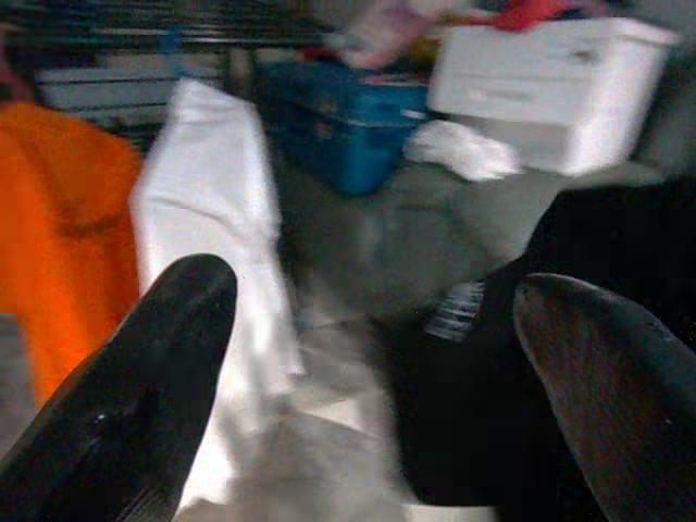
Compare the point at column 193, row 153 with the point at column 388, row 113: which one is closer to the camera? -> point at column 193, row 153
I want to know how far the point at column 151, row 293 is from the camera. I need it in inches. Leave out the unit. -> 3.1
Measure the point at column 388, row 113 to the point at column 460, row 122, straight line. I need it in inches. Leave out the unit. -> 6.6
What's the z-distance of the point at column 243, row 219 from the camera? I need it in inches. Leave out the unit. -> 29.6
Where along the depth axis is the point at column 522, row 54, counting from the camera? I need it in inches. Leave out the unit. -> 35.2
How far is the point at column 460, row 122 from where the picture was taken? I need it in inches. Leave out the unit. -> 39.3
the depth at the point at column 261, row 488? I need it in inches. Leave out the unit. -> 35.1
